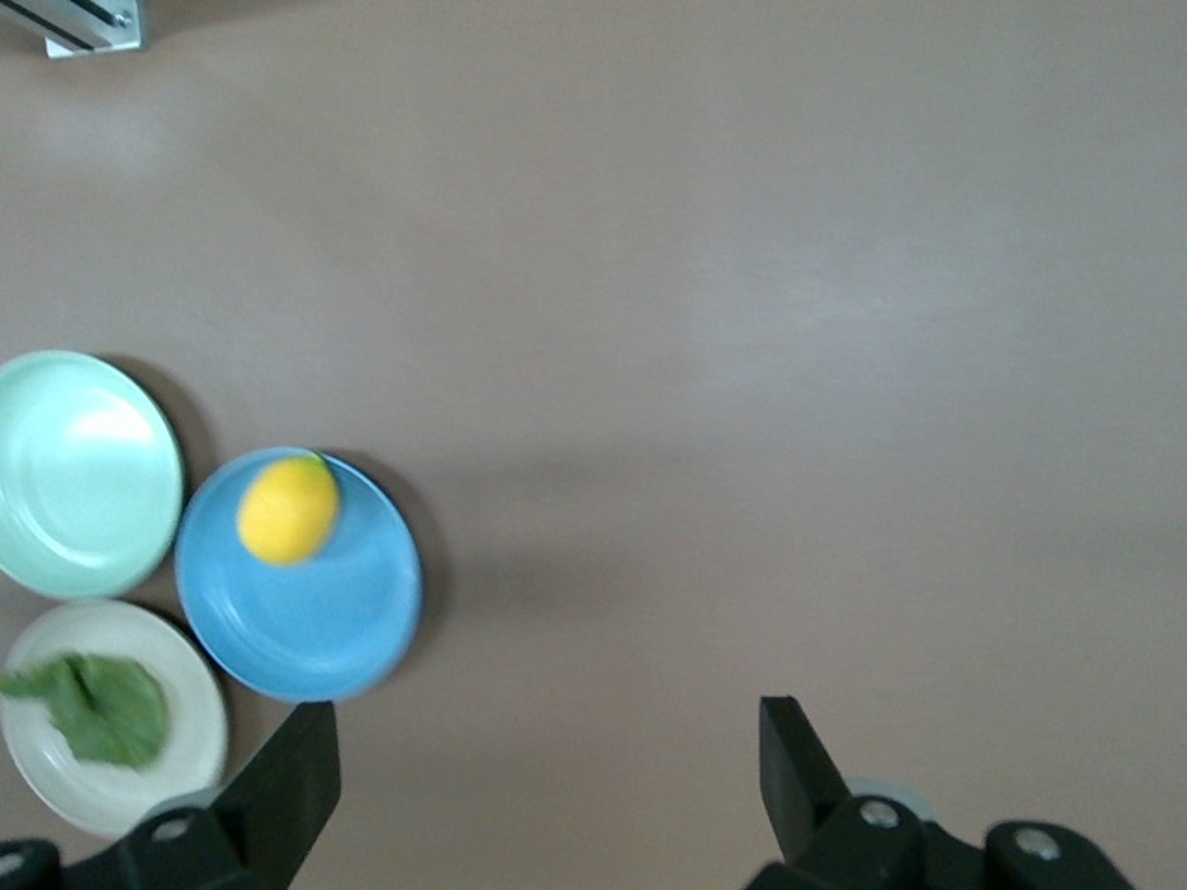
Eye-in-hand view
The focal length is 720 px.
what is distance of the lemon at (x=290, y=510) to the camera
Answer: about 50 cm
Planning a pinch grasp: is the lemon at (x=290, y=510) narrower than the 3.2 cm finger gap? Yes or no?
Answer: no
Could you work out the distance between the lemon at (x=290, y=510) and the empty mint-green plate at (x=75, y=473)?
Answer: about 23 cm
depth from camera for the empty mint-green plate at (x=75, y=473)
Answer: about 59 cm
